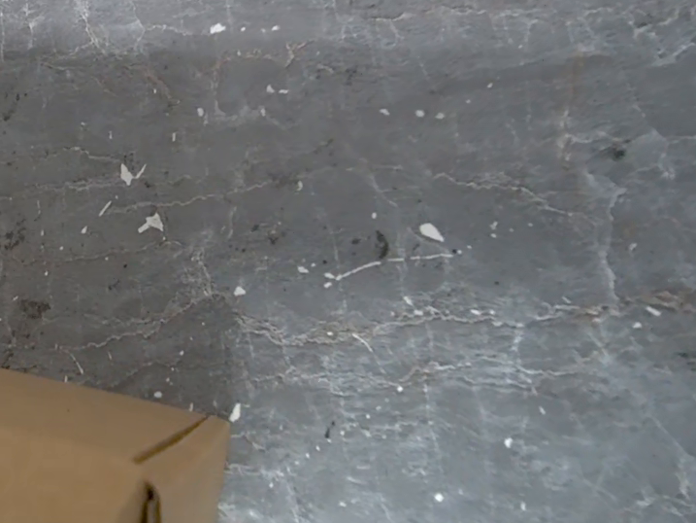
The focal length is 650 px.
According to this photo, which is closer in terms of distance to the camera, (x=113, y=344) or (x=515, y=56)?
(x=113, y=344)

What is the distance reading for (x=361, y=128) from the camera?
11.47 inches

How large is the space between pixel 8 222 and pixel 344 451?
0.17 m

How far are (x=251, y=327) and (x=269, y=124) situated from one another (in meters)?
0.08

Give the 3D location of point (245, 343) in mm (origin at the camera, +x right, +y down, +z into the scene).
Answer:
(-42, 32, 272)

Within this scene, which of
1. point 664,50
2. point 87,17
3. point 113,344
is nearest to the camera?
point 113,344

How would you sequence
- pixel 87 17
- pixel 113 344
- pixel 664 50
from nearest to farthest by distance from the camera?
pixel 113 344, pixel 87 17, pixel 664 50

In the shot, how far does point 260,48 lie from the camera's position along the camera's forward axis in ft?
0.96

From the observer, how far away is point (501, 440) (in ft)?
0.91

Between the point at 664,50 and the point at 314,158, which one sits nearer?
the point at 314,158

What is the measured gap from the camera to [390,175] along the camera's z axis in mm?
289

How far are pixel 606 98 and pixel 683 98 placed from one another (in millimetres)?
25

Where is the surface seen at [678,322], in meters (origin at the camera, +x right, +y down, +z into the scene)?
(0.106, 0.018, 0.291)

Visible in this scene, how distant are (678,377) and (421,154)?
0.360 feet

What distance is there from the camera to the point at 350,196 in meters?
0.29

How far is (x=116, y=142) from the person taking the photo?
279 mm

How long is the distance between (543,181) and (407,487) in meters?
0.12

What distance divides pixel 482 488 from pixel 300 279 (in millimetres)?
92

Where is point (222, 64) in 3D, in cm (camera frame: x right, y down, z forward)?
(-5.5, -8.3, 29.0)

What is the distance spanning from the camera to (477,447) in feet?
0.91

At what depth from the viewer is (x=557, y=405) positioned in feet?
0.92

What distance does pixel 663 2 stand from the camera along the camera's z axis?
312 mm
